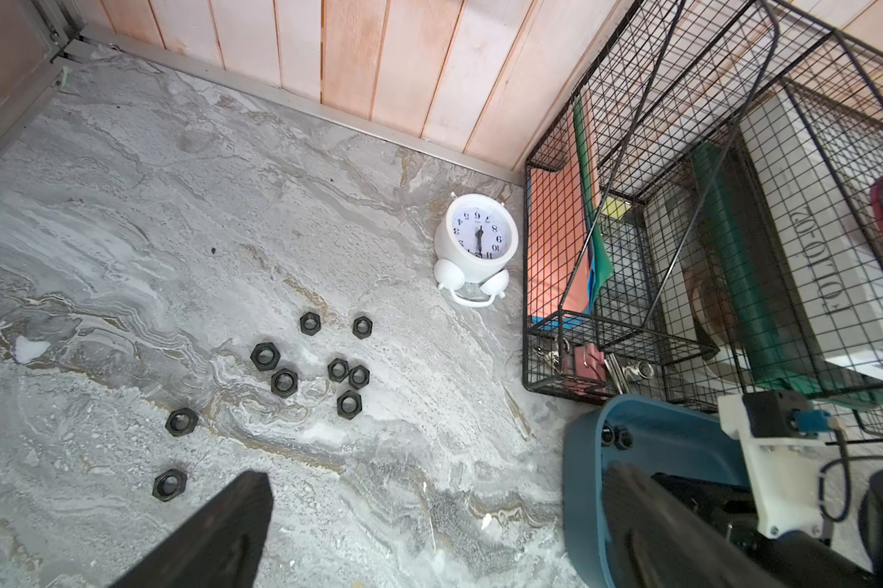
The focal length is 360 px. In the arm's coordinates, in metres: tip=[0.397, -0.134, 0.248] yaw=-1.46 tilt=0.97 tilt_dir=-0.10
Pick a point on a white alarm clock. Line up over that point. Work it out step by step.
White alarm clock: at (476, 239)
Where the gripper would land: (355, 472)
Error right in the picture: about 0.105 m
Error up in the picture: about 0.215 m
Picture right, in the arm's axes = (cos(yaw), sin(yaw)) = (cos(-1.46), sin(-1.46)) = (0.111, -0.994)
Picture up, in the arm's axes = (-sin(yaw), cos(yaw)) = (0.994, 0.111)
Move = error right * picture right + error up * picture up = 0.105 * (0.111, -0.994) + 0.215 * (0.994, 0.111) = (0.225, -0.081) m
Goal = tip + move = (0.397, -0.134) + (0.225, -0.081) = (0.622, -0.215) m
Distance to move = sqrt(0.225^2 + (-0.081)^2) = 0.239 m
Lined up to begin with (within 0.02 m)? 0.239 >= 0.02, so no
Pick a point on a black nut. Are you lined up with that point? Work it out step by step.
Black nut: at (265, 356)
Where the gripper would land: (355, 472)
Error right in the picture: about -0.086 m
Error up in the picture: about 0.085 m
Picture right, in the arm's axes = (cos(yaw), sin(yaw)) = (cos(-1.46), sin(-1.46)) = (0.111, -0.994)
Picture up, in the arm's axes = (-sin(yaw), cos(yaw)) = (0.994, 0.111)
Move = error right * picture right + error up * picture up = -0.086 * (0.111, -0.994) + 0.085 * (0.994, 0.111) = (0.075, 0.095) m
Goal = tip + move = (0.397, -0.134) + (0.075, 0.095) = (0.472, -0.039) m
Distance to move = sqrt(0.075^2 + 0.095^2) = 0.121 m
Lined up (within 0.02 m)? 0.121 >= 0.02, so no
